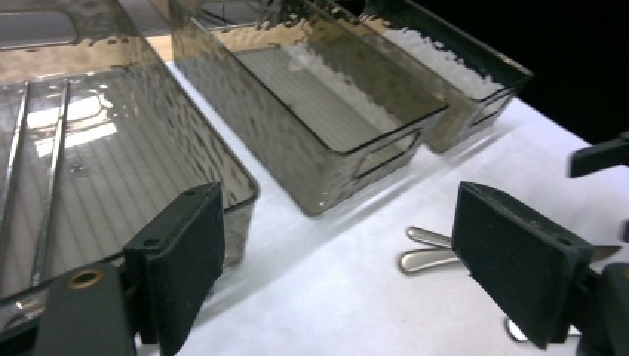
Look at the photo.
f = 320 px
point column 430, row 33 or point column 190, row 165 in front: point column 190, row 165
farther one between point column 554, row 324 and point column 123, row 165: point column 123, row 165
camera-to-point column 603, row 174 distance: 43.1 centimetres
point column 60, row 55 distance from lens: 29.6 centimetres
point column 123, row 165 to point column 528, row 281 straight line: 27.5 centimetres
